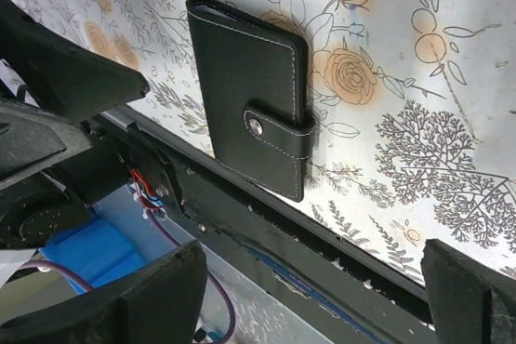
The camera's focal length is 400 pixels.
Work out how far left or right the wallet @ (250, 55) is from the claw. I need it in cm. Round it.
About 3 centimetres left, I think.
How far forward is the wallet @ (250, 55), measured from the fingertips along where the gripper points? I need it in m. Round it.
Around 0.09 metres forward.
